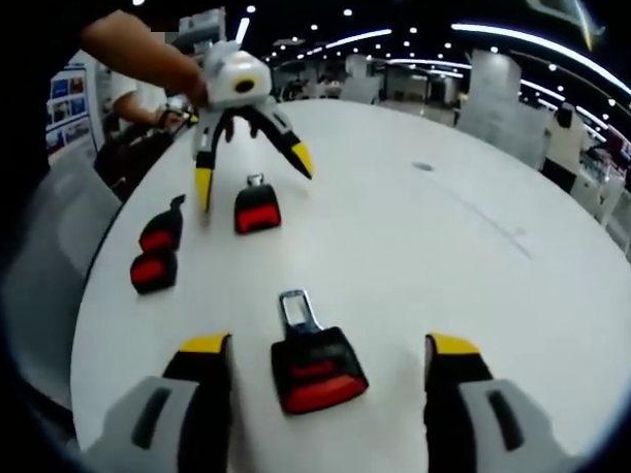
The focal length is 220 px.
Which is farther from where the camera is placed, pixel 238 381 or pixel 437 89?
pixel 437 89

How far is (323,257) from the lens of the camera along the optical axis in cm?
20.1

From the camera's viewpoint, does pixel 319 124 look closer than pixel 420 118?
Yes

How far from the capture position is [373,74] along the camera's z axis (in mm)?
4485

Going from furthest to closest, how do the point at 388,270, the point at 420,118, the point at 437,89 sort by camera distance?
the point at 437,89 → the point at 420,118 → the point at 388,270

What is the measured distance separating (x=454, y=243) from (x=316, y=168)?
9.79 inches

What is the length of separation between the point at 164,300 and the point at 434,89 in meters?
6.250

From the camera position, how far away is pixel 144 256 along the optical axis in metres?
0.168

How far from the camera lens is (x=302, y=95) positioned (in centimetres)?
495.9

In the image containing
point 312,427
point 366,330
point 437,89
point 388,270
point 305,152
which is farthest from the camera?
point 437,89

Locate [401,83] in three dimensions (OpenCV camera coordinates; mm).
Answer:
(2216, -4038, 4325)

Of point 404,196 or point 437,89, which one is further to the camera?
point 437,89

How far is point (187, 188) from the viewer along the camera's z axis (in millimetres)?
348

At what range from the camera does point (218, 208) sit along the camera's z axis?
280mm

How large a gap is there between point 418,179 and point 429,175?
37 mm

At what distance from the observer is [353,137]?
51.6 centimetres

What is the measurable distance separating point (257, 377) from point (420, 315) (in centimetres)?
12.8

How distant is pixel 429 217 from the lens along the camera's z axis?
241 mm

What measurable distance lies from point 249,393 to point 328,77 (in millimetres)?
6508

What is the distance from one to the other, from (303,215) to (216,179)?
214 mm

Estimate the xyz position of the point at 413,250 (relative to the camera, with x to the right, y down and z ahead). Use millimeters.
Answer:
(98, 14, 201)

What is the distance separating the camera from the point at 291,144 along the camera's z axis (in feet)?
0.822

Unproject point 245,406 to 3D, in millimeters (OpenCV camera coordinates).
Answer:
(-46, 108, 102)
